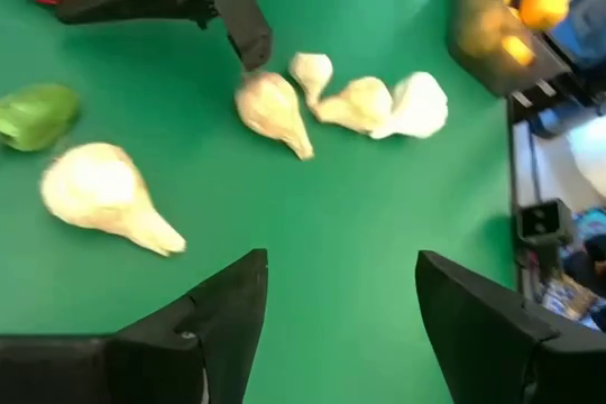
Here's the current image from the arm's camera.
You're trying to reach the small green pepper. Move left or right?
left

As seen by the hand camera, should the hand move up or down to line up on the small green pepper?
up

fingertips to the small green pepper, forward component along the tool axis only?
7.7 cm

